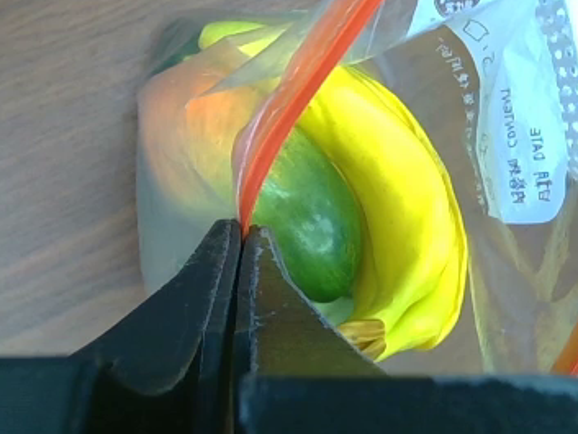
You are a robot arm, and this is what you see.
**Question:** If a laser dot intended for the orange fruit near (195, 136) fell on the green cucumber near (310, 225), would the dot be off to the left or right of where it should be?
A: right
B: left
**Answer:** A: right

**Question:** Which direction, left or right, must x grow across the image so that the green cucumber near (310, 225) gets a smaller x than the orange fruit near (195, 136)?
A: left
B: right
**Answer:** A: left

